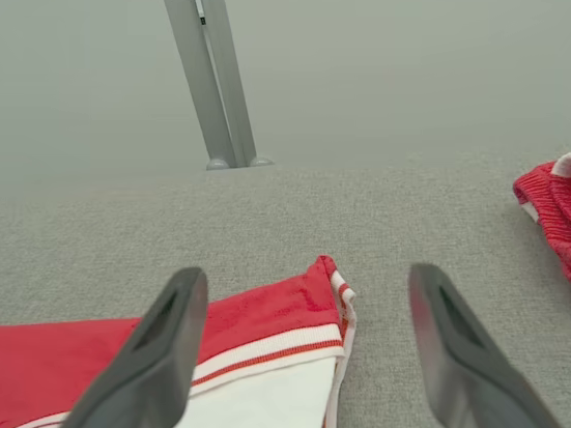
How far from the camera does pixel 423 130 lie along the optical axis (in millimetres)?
700

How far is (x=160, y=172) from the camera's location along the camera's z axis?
0.802 metres

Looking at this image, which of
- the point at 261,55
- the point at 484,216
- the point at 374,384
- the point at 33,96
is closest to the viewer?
the point at 374,384

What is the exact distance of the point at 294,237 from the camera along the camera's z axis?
13.02 inches

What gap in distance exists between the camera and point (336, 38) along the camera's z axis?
2.144 feet

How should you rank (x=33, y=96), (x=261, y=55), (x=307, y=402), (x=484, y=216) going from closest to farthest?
(x=307, y=402) → (x=484, y=216) → (x=261, y=55) → (x=33, y=96)

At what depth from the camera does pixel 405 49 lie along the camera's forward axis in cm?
64.8

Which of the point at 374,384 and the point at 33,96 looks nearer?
the point at 374,384

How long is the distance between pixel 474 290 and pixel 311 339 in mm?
99

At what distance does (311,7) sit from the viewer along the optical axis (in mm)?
639

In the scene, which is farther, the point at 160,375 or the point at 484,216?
the point at 484,216

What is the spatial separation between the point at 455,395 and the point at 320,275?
0.556 ft

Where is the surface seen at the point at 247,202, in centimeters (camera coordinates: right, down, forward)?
(-2.7, -0.7, 38.6)

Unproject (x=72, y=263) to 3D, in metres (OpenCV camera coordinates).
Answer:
(-0.143, 0.035, 0.346)

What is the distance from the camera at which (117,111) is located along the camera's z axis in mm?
758

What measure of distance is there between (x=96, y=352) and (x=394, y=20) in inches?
21.02

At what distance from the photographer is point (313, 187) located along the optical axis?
1.294ft

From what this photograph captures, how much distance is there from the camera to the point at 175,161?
79.1 cm

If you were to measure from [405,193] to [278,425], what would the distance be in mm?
215

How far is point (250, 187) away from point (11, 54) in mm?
522

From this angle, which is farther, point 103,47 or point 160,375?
point 103,47

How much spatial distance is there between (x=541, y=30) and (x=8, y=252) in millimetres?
615

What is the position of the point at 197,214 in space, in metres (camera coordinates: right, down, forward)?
(-0.063, 0.001, 0.382)
